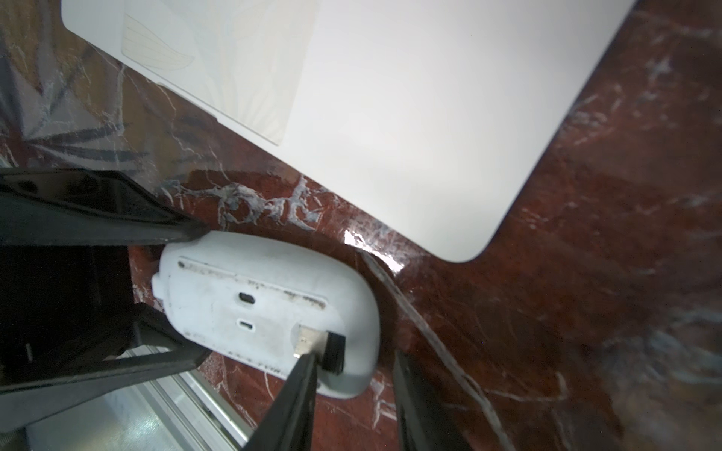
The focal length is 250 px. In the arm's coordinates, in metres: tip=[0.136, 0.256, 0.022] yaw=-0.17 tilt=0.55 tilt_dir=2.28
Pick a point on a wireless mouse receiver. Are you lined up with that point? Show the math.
Wireless mouse receiver: pixel (320, 345)
Where the gripper would land: (356, 366)
Offset right in the picture ≈ -0.012 m
Offset up in the picture ≈ 0.009 m
Picture right, in the arm's axes = (cos(yaw), sin(yaw)) = (cos(-0.17), sin(-0.17)) = (0.986, -0.169)
Picture up, in the arm's axes = (-sin(yaw), cos(yaw)) = (0.169, 0.986)
Move = offset right × picture right + offset up × picture up = -0.012 × (0.986, -0.169) + 0.009 × (0.169, 0.986) = (-0.010, 0.011) m
Target = tip + move = (0.136, 0.256) + (-0.010, 0.011) = (0.126, 0.267) m
Length of the move = √((-0.010)² + 0.011²) = 0.015 m
Lined up (within 0.02 m)? 0.015 < 0.02, so yes
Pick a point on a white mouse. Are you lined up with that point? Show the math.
White mouse: pixel (254, 308)
Where the gripper would land: (356, 366)
Offset right in the picture ≈ -0.041 m
Offset up in the picture ≈ 0.018 m
Picture right, in the arm's axes = (cos(yaw), sin(yaw)) = (cos(-0.17), sin(-0.17)) = (0.986, -0.169)
Picture up, in the arm's axes = (-sin(yaw), cos(yaw)) = (0.169, 0.986)
Move = offset right × picture right + offset up × picture up = -0.041 × (0.986, -0.169) + 0.018 × (0.169, 0.986) = (-0.037, 0.025) m
Target = tip + move = (0.136, 0.256) + (-0.037, 0.025) = (0.099, 0.281) m
Length of the move = √((-0.037)² + 0.025²) = 0.045 m
Lined up (within 0.02 m)? 0.045 ≥ 0.02, so no
